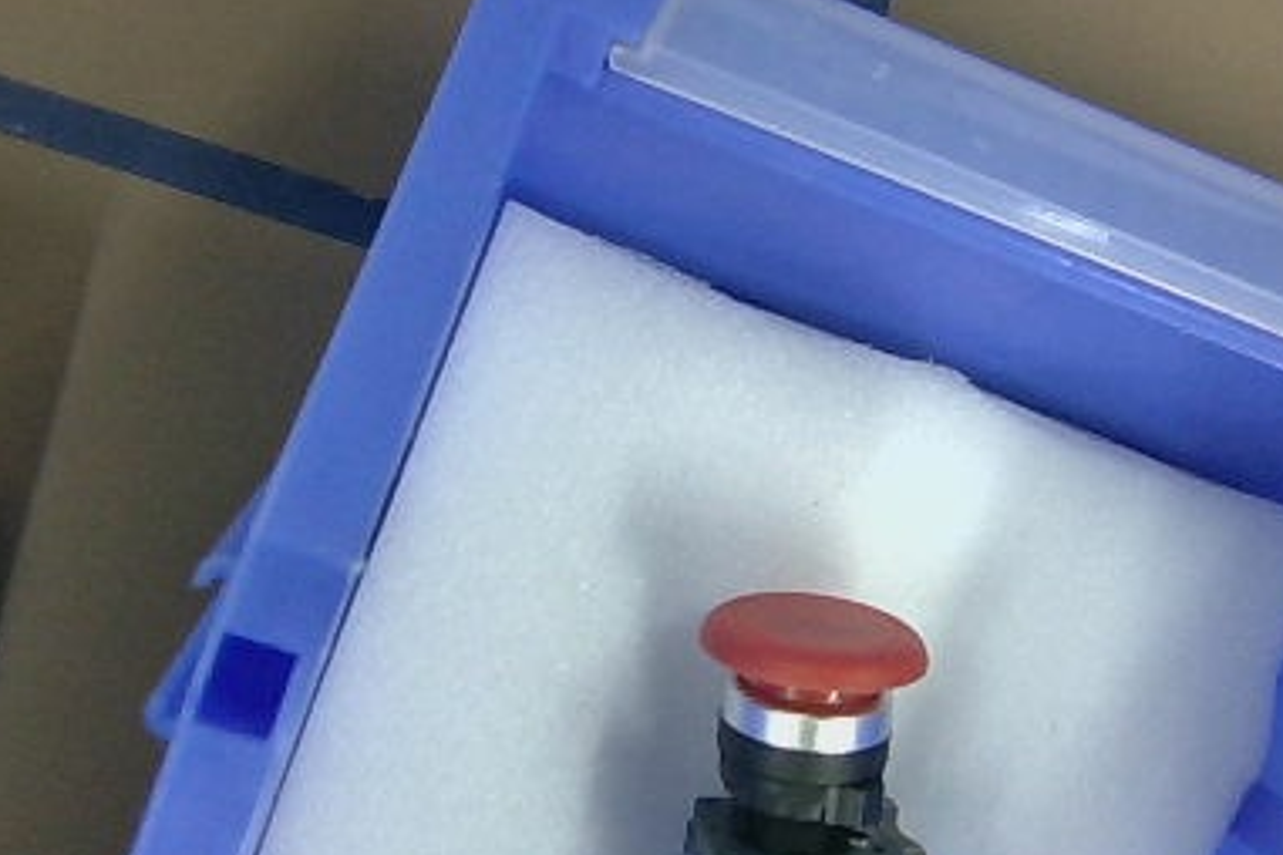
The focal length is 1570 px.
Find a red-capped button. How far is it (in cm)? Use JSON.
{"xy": [813, 654], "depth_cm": 25.4}
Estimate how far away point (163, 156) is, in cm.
28.9
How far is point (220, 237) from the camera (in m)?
0.293
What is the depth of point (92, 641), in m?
0.299
